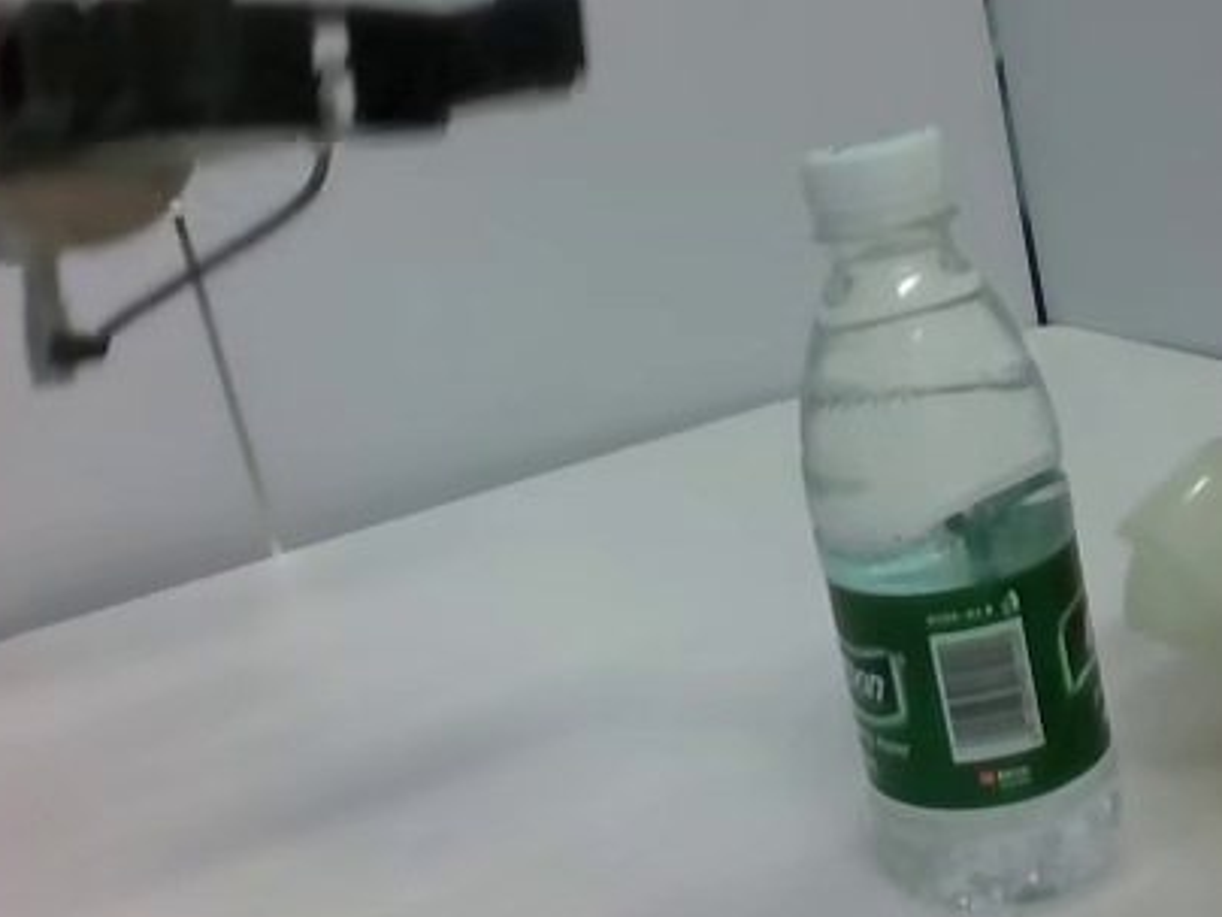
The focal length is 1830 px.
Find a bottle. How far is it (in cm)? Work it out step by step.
Position in the image: (933, 443)
Opposite edges: (872, 145), (1019, 906)
Size in the image = √((1019 − 872)² + (906 − 145)²) = 775 px
Actual size ≈ 17.6 cm
Depth = focal length × actual size ÷ size in the image = 1830 × 17.6 ÷ 775 = 41.6 cm
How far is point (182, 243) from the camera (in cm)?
82.0
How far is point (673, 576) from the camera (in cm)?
70.2
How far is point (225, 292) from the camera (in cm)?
82.9
